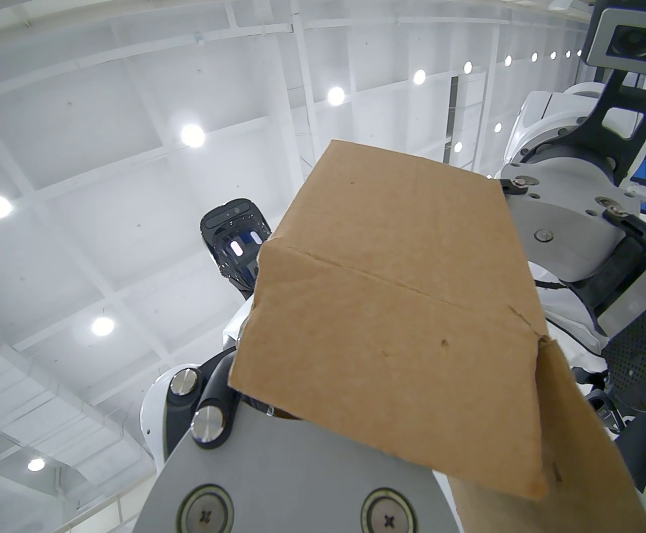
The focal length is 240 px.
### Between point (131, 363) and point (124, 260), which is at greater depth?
Point (131, 363)

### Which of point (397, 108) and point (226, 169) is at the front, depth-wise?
Point (226, 169)

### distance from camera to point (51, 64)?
213 cm

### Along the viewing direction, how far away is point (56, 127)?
240 cm

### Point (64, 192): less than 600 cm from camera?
Yes

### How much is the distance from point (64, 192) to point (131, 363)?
293 cm

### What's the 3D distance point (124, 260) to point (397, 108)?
465 cm

